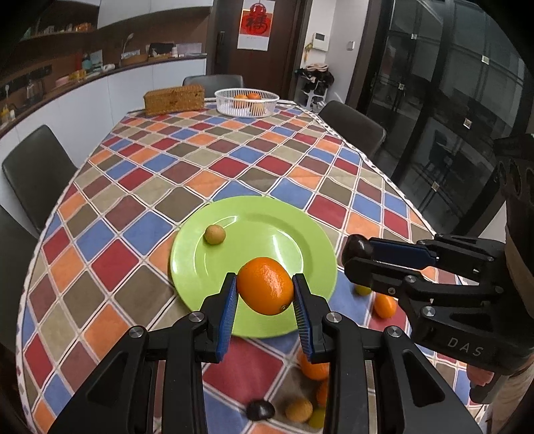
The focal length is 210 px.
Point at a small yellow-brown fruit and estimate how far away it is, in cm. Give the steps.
Location: (214, 234)
Edge pixels: (203, 235), (225, 235)
Size in the image = 225 - 203 = 22 px
Real size ≈ 3.1 cm
Distance from the camera = focal length * real size / size in the image = 210 * 3.1 / 22 = 29.6 cm
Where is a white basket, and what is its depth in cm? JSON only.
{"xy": [247, 101], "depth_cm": 61.7}
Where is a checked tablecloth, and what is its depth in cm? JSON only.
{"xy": [187, 166], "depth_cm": 41.9}
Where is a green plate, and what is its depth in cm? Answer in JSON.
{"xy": [286, 240], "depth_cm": 30.6}
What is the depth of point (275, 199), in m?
0.377
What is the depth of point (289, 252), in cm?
29.2
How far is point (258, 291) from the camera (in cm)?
10.6
